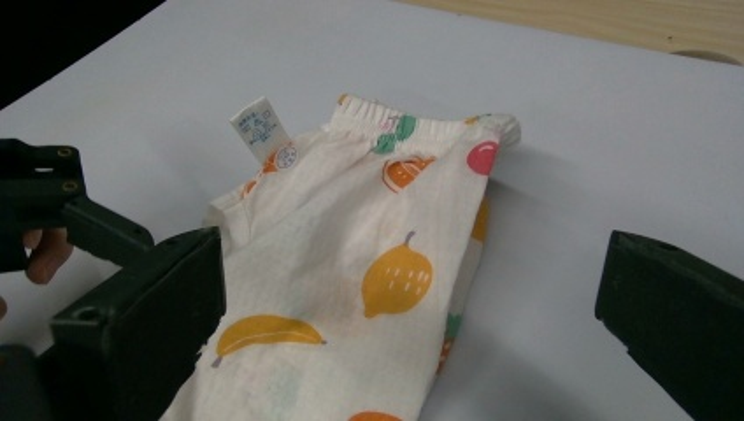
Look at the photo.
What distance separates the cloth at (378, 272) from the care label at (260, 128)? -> 0.091 metres
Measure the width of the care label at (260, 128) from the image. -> 0.020 metres
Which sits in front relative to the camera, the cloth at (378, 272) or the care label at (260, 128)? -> The cloth
